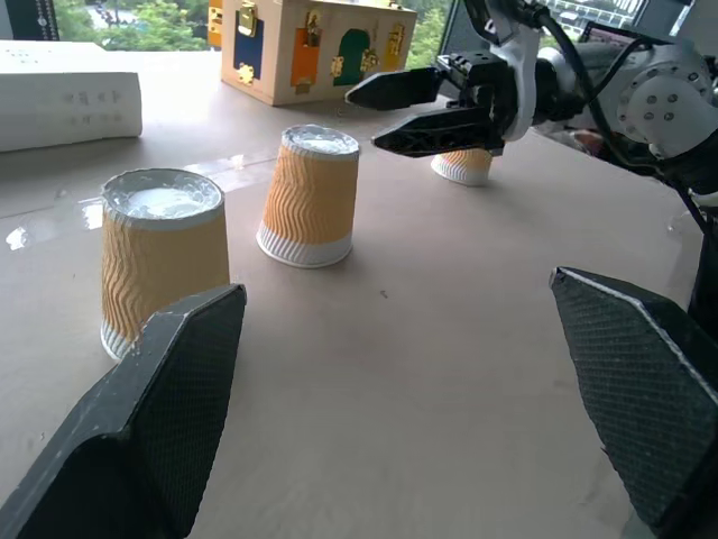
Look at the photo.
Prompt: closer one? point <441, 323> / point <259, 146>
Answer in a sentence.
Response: Between point <441, 323> and point <259, 146>, the one that comes first in depth is point <441, 323>.

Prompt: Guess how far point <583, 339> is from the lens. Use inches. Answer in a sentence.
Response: The camera sees point <583, 339> at a depth of 3.4 inches.

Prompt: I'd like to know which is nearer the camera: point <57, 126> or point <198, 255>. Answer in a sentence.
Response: Of the two, point <57, 126> and point <198, 255>, the one nearest the camera is point <198, 255>.

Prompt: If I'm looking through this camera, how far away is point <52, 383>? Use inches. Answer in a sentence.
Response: Seen from the camera, point <52, 383> lies at a depth of 7.9 inches.

